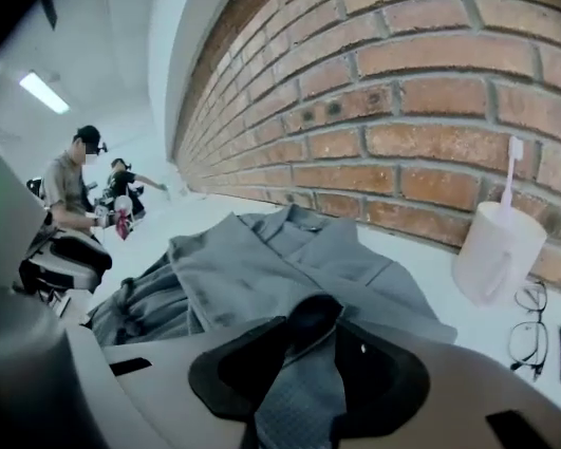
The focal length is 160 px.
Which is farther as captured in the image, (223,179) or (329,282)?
(223,179)

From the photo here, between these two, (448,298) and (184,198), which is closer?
(448,298)

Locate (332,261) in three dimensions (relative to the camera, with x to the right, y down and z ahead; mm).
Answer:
(65, 47, 190)

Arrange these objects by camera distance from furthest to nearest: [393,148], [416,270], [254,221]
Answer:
[254,221], [393,148], [416,270]

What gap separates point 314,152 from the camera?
0.303m

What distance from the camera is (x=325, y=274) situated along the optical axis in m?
0.160

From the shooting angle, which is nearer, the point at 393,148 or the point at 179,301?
the point at 393,148

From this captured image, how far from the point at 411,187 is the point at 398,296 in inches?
6.27

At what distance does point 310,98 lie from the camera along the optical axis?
0.255 m

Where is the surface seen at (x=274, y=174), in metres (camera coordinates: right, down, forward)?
(-0.019, -0.139, 0.445)

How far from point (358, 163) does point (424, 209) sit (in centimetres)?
12.7

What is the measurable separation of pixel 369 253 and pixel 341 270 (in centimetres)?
4.5

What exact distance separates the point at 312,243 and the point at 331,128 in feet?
0.664

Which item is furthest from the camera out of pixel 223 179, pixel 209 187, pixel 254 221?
pixel 209 187

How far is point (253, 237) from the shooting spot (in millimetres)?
305

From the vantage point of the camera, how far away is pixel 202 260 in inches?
10.24

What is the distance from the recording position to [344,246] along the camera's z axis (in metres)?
0.203

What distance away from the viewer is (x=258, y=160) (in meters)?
0.477

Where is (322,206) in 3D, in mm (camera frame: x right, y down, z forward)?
(93, -41, 345)

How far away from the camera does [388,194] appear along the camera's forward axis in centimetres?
21.5

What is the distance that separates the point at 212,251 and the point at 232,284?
0.396ft

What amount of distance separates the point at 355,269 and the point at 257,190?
0.473 m

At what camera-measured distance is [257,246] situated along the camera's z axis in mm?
271
